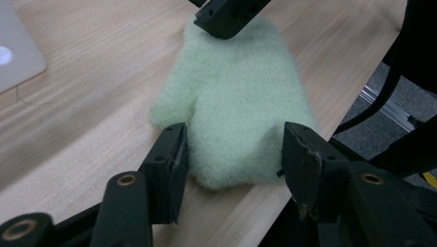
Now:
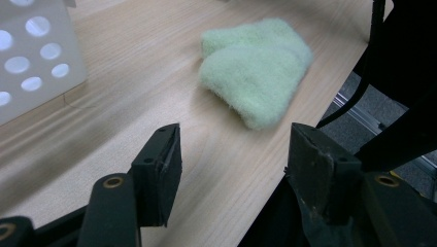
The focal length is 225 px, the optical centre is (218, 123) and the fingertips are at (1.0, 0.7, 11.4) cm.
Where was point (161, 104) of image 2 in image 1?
[140, 98]
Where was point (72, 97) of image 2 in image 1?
[28, 90]
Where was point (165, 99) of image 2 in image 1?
[146, 92]
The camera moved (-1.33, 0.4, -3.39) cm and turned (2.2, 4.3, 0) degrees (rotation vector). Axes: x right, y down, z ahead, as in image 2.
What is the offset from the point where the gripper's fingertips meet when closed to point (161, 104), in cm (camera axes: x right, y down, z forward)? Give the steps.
In image 1: (140, 98)
Lens distortion: small
Corrected for the turn = (140, 98) rotated by (-2.2, -4.3, 0) degrees = (121, 106)
Shift in x = 121 - 161 = -40 px
Pixels from centre = 121 - 218 = -97 px
Depth = (focal length * move right - pixels from centre * move ahead) / shift = (225 * (-1.33) - (-97) * (-3.39)) / (-40) = (-299.25 - 328.83) / (-40) = -628.08 / (-40) = 15.7 cm
Right of the camera = (x - centre x) * depth / focal length = (161 - 218) * 15.7 / 225 = -4.0 cm
Down from the camera = (y - centre y) * depth / focal length = (104 - 123) * 15.7 / 225 = -1.3 cm
From the fingertips = (right, down, depth) - fingertips = (-4.0, -1.3, 15.7) - (1.0, 0.7, 11.4) = (-5.0, -2.0, 4.3) cm
Between the fingers? no
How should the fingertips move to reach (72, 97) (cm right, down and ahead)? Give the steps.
In image 1: (28, 90)
Lens distortion: small
Corrected for the turn = (28, 90) rotated by (-2.2, -4.3, 0) degrees = (-2, 97)
Shift in x = -2 - 72 = -74 px
Pixels from centre = -2 - 218 = -220 px
Depth = (focal length * move right - pixels from centre * move ahead) / shift = (225 * (-1.33) - (-220) * (-3.39)) / (-74) = (-299.25 - 745.8) / (-74) = -1045.05 / (-74) = 14.1 cm
Right of the camera: about -9.3 cm
Down from the camera: about -1.7 cm
From the fingertips = (right, down, depth) - fingertips = (-9.3, -1.7, 14.1) - (1.0, 0.7, 11.4) = (-10.3, -2.4, 2.7) cm
Between the fingers? no
